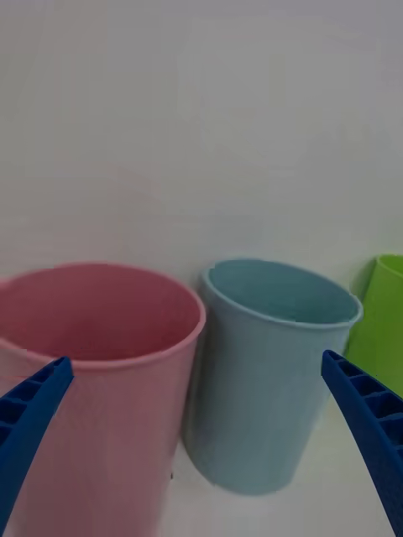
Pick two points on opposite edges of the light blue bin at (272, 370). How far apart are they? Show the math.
True size ≈ 26.8 cm
Opposite edges: (204, 476), (293, 267)
Apparent size = √((293 - 204)² + (476 - 267)²) = 227 px
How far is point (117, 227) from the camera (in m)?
0.336
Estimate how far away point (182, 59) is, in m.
0.299
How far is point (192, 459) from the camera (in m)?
0.388
